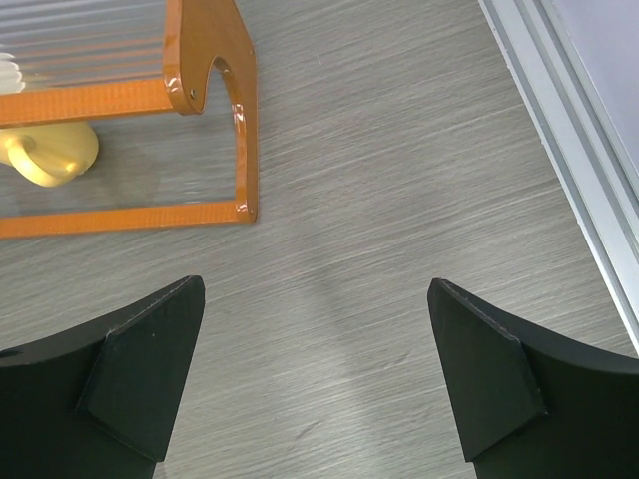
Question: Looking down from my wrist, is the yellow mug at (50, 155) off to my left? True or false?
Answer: true

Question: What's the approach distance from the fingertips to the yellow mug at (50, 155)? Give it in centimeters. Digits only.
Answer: 18.7

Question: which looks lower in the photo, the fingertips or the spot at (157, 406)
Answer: the spot at (157, 406)

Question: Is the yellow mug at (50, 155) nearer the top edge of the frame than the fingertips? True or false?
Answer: true

